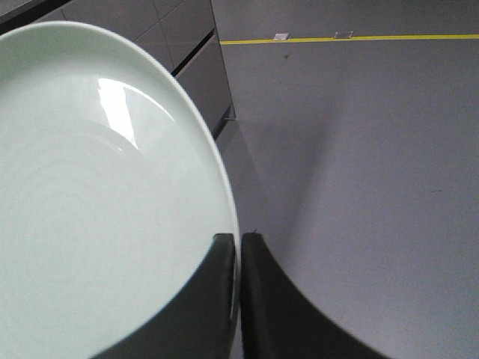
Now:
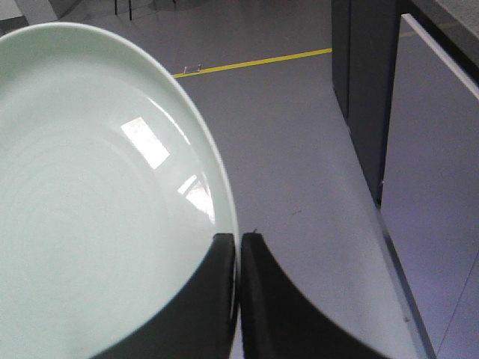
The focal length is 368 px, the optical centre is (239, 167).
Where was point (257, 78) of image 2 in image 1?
[413, 53]
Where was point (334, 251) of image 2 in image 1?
[470, 235]
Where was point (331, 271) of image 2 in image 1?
[463, 252]
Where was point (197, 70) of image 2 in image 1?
[349, 37]
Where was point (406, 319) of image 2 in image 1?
out of view
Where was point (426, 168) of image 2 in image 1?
out of view
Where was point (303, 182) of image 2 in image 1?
[447, 163]
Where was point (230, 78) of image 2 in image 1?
[383, 50]
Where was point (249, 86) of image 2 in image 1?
[402, 60]
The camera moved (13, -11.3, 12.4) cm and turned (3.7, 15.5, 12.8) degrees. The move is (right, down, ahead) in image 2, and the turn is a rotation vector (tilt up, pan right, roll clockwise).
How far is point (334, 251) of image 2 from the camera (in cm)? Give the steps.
Same point in image 1: (470, 235)
Lens distortion: small
Corrected for the turn = (470, 235) rotated by (-3.7, -15.5, -12.8) degrees = (361, 213)
Shift in y = 213 - 251 = -38 px
Pixels from centre = 213 - 167 = 46 px
Depth = (focal length * move down - pixels from centre * move ahead) / shift = (368 * (-11.3) - 46 * 12.4) / (-38) = (-4158.4 - 570.4) / (-38) = -4728.8 / (-38) = 124.4 cm
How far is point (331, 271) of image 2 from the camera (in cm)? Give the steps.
Same point in image 1: (463, 252)
Lens distortion: small
Corrected for the turn = (463, 252) rotated by (-3.7, -15.5, -12.8) degrees = (359, 229)
Shift in y = 229 - 271 = -42 px
Pixels from centre = 229 - 167 = 62 px
Depth = (focal length * move down - pixels from centre * move ahead) / shift = (368 * (-11.3) - 62 * 12.4) / (-42) = (-4158.4 - 768.8) / (-42) = -4927.2 / (-42) = 117.3 cm
